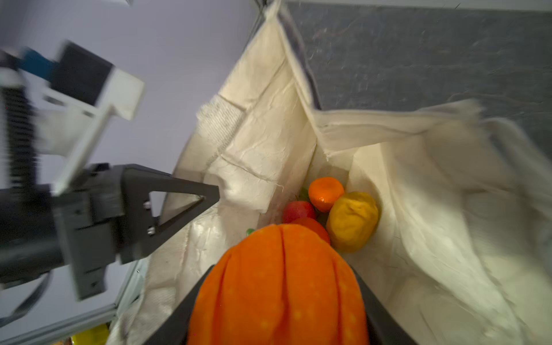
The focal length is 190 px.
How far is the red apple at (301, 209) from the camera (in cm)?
33.1
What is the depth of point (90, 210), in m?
0.12
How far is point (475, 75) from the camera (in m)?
0.30
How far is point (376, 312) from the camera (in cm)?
6.5
